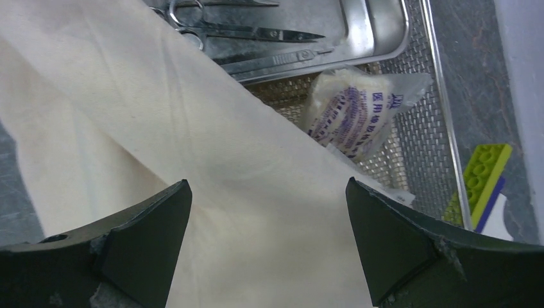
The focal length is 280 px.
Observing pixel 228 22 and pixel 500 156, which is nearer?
pixel 228 22

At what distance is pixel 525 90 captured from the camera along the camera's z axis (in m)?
0.33

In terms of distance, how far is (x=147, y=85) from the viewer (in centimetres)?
18.1

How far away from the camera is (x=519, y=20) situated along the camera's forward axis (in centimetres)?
31.9

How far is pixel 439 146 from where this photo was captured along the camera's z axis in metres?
0.24

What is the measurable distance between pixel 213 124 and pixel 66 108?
0.14 meters

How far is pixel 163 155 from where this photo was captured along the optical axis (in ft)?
0.63

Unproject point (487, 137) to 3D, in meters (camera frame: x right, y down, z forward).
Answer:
(0.249, -0.020, 0.316)

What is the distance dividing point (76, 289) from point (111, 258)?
0.01 metres

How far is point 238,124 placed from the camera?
194 millimetres

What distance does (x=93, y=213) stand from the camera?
229 mm

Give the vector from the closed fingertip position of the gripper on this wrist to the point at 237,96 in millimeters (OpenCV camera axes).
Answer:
(-21, -57, 43)

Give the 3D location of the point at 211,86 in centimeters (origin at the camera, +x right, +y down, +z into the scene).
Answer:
(-4.0, -4.6, 18.7)

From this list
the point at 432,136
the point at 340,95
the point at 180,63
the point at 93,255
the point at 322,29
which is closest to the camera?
the point at 93,255

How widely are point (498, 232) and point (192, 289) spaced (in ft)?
1.00

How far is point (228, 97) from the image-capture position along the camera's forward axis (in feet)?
0.63

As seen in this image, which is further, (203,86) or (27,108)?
(27,108)

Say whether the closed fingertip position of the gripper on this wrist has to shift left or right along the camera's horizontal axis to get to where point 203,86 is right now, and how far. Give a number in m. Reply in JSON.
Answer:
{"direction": "left", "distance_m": 0.043}

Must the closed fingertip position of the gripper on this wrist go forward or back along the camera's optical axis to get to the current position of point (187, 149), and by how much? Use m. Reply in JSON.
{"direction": "forward", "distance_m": 0.043}

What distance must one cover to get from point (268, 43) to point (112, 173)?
18.2 cm

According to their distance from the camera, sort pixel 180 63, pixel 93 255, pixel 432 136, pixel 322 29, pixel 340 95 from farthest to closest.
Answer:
pixel 322 29
pixel 432 136
pixel 340 95
pixel 180 63
pixel 93 255

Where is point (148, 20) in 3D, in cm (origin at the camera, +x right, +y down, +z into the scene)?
(-7.8, -8.6, 17.6)

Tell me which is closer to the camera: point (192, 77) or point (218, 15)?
point (192, 77)

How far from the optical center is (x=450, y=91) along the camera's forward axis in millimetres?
306

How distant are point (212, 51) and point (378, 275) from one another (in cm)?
22.3

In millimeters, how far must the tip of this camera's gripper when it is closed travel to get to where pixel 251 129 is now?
59
